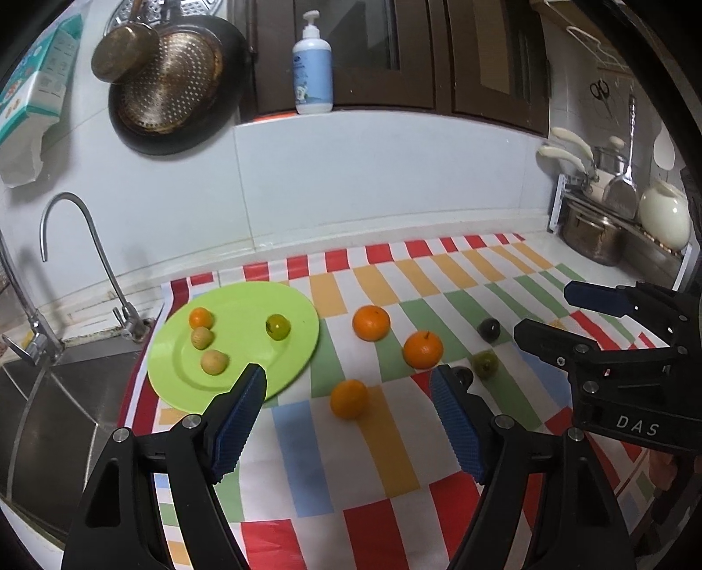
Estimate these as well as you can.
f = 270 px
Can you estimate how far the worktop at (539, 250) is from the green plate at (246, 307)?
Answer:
571 mm
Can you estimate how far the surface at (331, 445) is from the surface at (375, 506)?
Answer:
65 mm
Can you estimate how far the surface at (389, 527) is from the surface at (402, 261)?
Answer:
384 mm
